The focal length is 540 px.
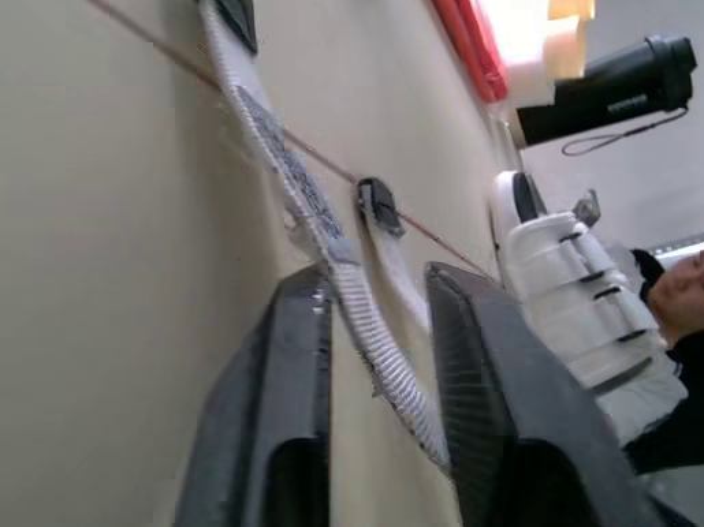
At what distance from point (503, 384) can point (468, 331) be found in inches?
0.48

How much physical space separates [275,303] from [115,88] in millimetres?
50

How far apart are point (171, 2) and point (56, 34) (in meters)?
0.034

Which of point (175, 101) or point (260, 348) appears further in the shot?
point (175, 101)

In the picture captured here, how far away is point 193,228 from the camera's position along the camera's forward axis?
0.100m

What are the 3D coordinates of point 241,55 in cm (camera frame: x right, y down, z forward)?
(-2.4, -4.6, 11.5)

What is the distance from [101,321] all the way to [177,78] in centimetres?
5.5

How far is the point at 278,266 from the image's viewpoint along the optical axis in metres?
0.119

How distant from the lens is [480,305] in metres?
0.079

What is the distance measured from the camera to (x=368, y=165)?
194 millimetres

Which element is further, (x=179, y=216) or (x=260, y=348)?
(x=179, y=216)

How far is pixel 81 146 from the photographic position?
0.082 m

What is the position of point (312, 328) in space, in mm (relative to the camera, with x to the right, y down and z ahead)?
(-5, 9, 73)

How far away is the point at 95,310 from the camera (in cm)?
7.7

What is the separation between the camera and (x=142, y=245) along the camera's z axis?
0.088 m

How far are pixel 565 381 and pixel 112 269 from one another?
0.218 ft

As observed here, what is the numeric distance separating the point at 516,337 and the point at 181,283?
0.183 feet

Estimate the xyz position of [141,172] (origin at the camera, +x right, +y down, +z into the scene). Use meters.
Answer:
(-0.037, -0.016, 0.092)

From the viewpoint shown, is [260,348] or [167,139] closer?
[260,348]

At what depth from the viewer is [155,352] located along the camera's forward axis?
8.4cm

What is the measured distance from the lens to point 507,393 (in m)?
0.064
